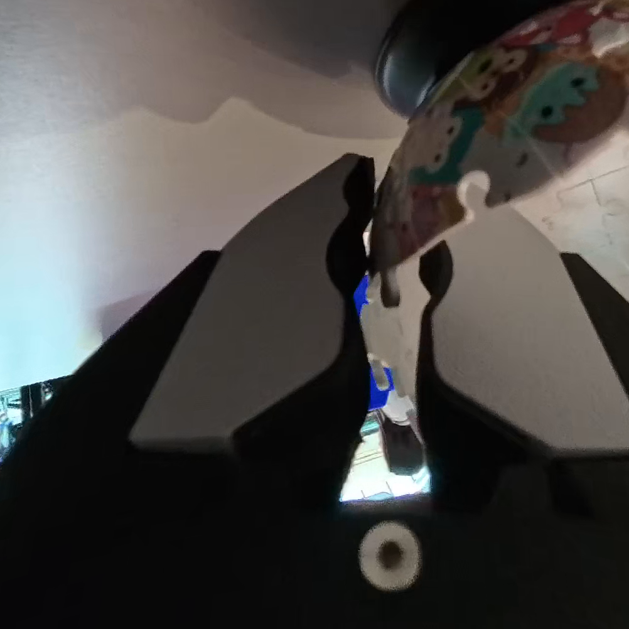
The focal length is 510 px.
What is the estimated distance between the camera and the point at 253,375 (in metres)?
0.077

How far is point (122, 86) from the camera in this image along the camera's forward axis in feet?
0.366

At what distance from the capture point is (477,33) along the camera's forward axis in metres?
0.097

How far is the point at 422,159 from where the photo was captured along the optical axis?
0.084m

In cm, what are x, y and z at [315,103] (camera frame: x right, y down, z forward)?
(0.1, -5.9, 13.2)

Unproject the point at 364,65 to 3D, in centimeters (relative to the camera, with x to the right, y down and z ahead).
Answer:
(1.3, -6.3, 11.7)

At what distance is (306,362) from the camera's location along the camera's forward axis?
0.077m

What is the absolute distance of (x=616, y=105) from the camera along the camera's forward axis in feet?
0.188

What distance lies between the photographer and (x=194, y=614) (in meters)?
0.054

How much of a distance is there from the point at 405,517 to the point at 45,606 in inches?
1.32

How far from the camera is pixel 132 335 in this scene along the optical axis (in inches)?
3.32

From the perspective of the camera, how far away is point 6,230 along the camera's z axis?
0.181 metres

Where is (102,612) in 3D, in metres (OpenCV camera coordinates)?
(-0.018, 0.025, 0.055)
